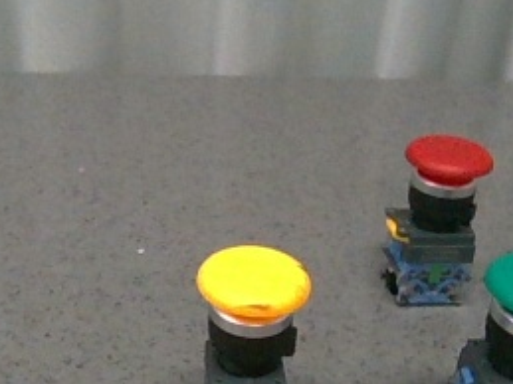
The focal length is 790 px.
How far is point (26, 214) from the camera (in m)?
0.457
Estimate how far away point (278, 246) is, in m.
0.429
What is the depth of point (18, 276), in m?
0.401
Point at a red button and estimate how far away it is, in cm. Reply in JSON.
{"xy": [446, 159], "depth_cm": 35.2}
